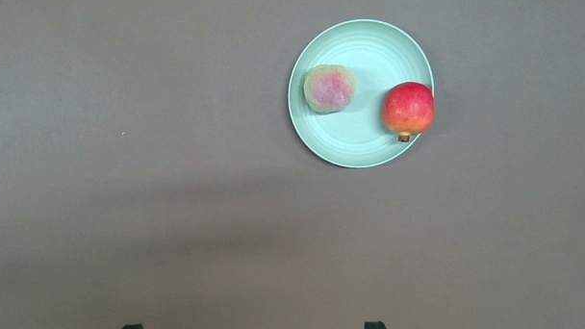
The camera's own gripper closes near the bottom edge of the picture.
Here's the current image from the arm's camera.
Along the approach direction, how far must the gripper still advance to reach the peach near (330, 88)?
~39 cm

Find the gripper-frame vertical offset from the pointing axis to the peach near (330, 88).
17 cm up

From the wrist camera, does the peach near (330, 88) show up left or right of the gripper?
right

